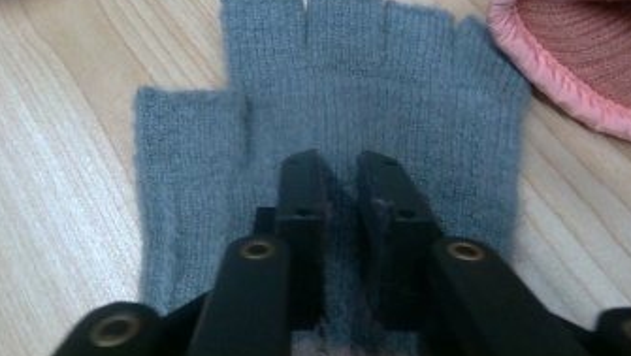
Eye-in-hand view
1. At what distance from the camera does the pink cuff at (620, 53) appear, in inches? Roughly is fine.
About 4 inches.
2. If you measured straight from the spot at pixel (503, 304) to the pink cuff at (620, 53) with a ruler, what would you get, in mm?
About 89 millimeters.
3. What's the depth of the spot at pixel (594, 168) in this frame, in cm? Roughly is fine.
About 12 centimeters.
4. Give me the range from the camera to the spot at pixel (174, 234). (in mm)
About 95 millimeters.
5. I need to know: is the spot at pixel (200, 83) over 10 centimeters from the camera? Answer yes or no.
Yes.
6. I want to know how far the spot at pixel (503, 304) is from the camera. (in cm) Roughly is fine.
About 6 centimeters.
